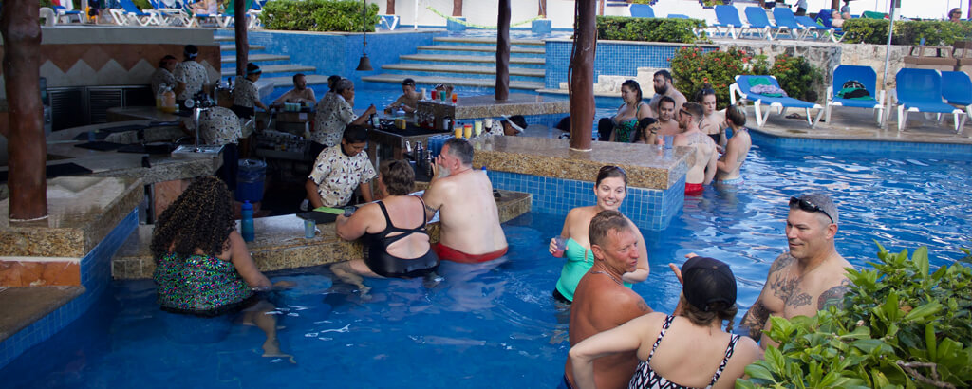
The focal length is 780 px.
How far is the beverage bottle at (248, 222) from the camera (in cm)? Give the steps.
Edges: (246, 201), (248, 242)
True size ≈ 28.0 cm
Size in the image = √((248 − 246)² + (242 − 201)²) = 41 px
Depth = focal length × true size ÷ size in the image = 780 × 28.0 ÷ 41 = 532.7 cm
